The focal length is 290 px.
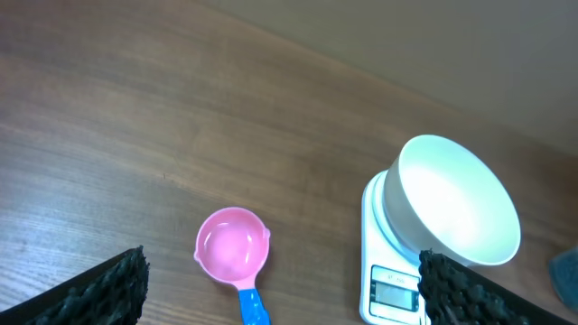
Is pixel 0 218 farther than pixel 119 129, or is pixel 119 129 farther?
pixel 119 129

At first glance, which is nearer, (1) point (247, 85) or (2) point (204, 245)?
(2) point (204, 245)

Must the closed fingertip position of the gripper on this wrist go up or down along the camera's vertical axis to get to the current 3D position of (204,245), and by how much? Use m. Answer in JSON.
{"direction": "down", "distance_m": 0.049}

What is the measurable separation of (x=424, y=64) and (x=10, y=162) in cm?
64.8

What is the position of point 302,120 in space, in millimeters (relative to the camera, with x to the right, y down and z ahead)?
(19, -68, 469)

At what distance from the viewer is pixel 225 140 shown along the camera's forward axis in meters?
0.398

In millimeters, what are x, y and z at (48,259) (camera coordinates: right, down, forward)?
(-220, 87, 263)

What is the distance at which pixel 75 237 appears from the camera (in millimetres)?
279

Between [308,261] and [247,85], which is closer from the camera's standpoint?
[308,261]

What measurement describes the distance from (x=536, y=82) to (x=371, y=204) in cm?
46.6

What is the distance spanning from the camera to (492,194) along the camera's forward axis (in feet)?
1.240

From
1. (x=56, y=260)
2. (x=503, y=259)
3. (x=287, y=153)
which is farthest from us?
(x=287, y=153)

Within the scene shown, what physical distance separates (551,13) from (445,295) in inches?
24.03

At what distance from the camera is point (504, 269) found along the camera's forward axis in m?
0.440

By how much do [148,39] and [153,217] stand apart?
0.980ft

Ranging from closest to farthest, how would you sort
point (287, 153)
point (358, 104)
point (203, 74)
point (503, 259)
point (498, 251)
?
point (503, 259)
point (498, 251)
point (287, 153)
point (203, 74)
point (358, 104)

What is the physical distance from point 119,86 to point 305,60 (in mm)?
324

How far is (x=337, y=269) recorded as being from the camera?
0.351 metres

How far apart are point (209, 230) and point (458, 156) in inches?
13.13

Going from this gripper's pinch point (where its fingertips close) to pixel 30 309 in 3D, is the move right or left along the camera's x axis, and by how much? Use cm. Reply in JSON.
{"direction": "left", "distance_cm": 5.1}

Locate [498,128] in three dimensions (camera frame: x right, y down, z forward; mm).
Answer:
(476, -80, 665)

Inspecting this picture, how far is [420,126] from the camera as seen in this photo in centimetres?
56.9

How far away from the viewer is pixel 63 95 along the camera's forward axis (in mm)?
355

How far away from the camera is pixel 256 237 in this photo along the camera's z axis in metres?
0.312

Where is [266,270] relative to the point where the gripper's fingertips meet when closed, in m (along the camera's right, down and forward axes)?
(-0.025, 0.084, 0.228)

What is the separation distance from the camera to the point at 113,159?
1.092 ft

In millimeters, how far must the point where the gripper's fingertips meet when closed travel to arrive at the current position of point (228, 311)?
232
